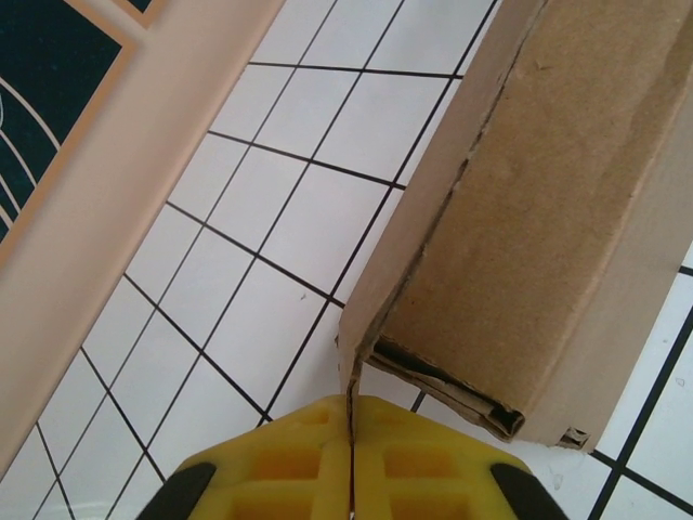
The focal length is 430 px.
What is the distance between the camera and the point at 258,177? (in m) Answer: 0.430
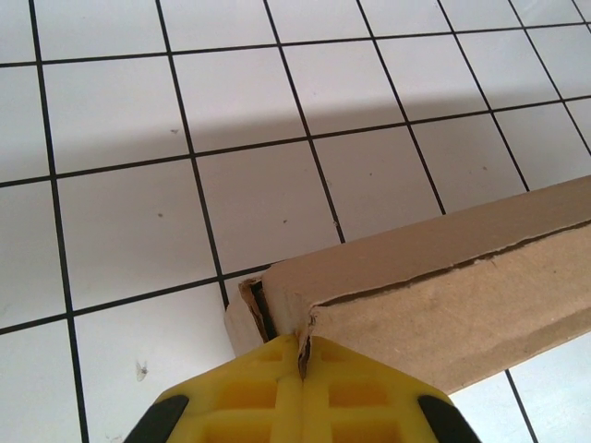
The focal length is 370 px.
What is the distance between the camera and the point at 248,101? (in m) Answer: 0.315
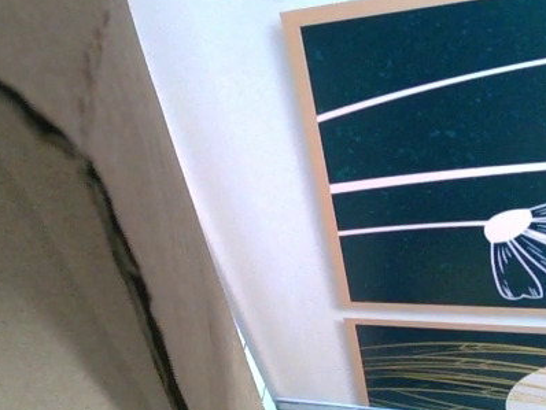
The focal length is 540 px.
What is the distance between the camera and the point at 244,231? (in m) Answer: 0.512
